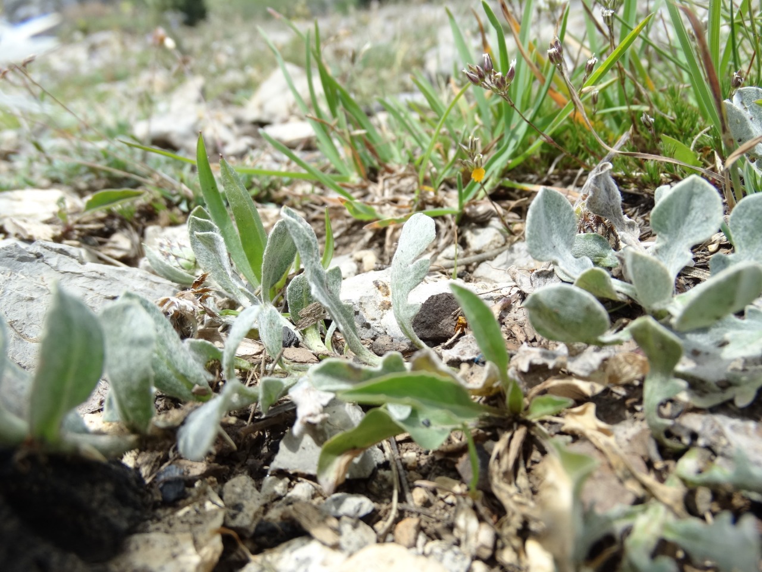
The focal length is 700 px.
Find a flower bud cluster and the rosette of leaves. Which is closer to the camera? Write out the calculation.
Flower bud cluster: pixel (490, 76), depth ≈ 19.2 cm
Rosette of leaves: pixel (417, 380), depth ≈ 14.1 cm
Depths: 14.1 < 19.2
Closer to the camera: rosette of leaves
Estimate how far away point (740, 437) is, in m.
0.14
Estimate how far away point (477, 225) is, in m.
0.25
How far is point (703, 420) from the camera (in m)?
0.14
